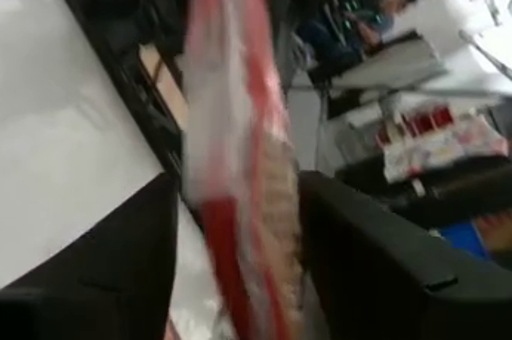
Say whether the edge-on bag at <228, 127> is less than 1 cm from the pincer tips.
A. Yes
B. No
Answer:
B. No
